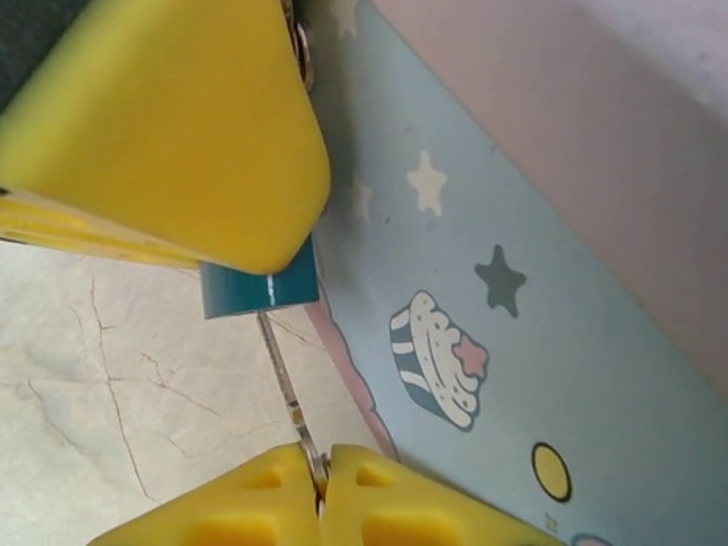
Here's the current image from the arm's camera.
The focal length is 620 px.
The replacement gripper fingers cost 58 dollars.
Check the photo: how much farther is pixel [323, 243] than pixel [252, 263], in centimeters? Number only.
Answer:
2.2
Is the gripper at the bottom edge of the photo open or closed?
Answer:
The gripper is closed, with its fingertips together around a thin metal item.
Please compare pixel [169, 470] and the padlock at [259, 293] and say which is nearer to the camera.
Answer:
padlock at [259, 293]
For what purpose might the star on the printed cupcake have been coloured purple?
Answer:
The star on the printed cupcake is pink, not purple.
Are the camera and pixel [72, 161] less than 8 centimetres apart? (yes/no)
Answer:
yes
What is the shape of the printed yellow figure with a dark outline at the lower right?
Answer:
A rounded oval.
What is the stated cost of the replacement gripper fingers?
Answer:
58 dollars.
